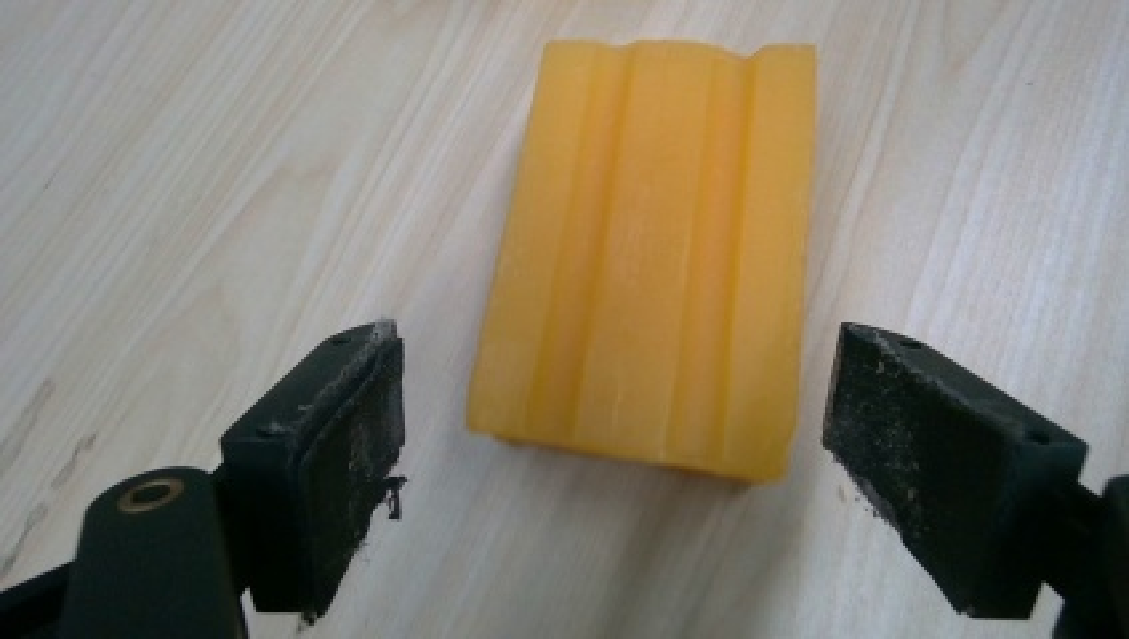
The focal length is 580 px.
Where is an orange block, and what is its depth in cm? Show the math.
Position in the image: (637, 366)
Edges: (510, 217), (802, 267)
Size in pixels = sqrt((802 - 510)^2 + (267 - 217)^2) = 296 px
Physical size: about 6.7 cm
Distance from the camera = focal length * physical size / size in pixels = 580 * 6.7 / 296 = 13.1 cm
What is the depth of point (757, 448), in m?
0.117
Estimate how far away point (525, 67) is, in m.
0.192
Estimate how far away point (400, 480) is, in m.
0.156
